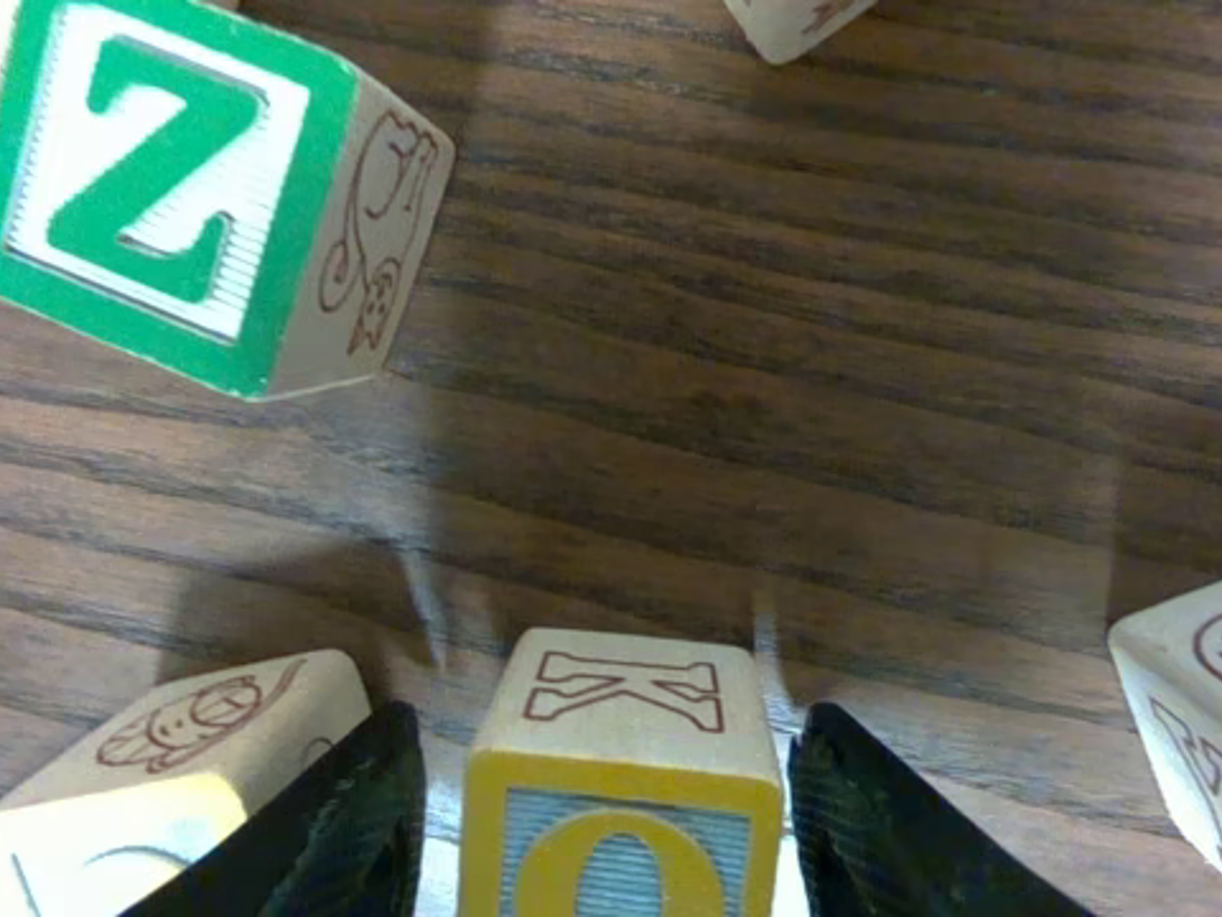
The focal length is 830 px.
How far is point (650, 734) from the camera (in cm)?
7.9
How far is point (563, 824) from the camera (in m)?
0.08
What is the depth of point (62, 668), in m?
0.11
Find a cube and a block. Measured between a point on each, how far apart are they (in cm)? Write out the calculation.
Cube: pixel (217, 177), depth ≈ 6.8 cm
Block: pixel (625, 798), depth ≈ 7.5 cm
Difference across the image ≈ 6.4 cm
Depth difference = 7.5 - 6.8 = 0.7 cm
Total distance = √(difference across the image² + depth difference²) = √(6.4² + 0.7²) = 6.4 cm
